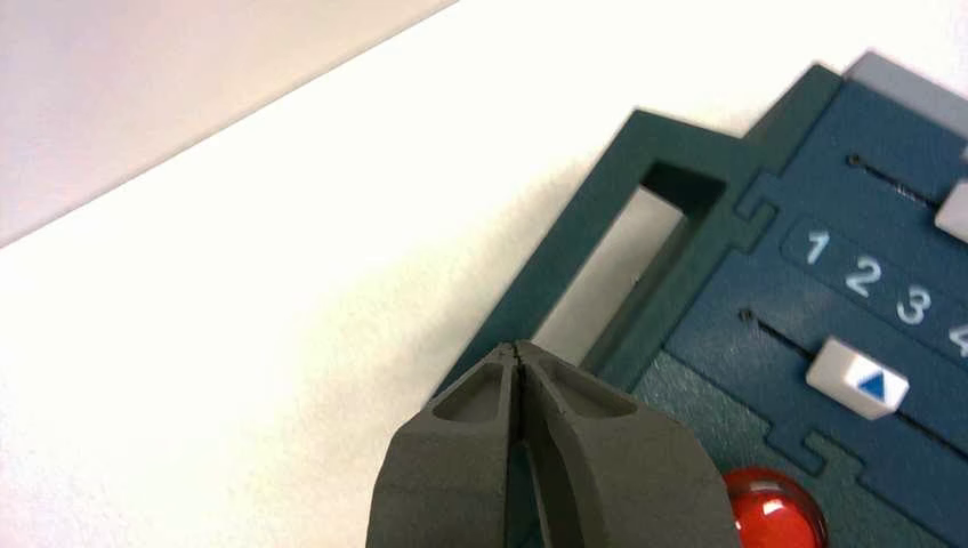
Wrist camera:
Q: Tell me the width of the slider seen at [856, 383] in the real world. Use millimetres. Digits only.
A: 15
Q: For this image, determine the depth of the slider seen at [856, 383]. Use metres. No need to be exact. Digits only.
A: 0.13
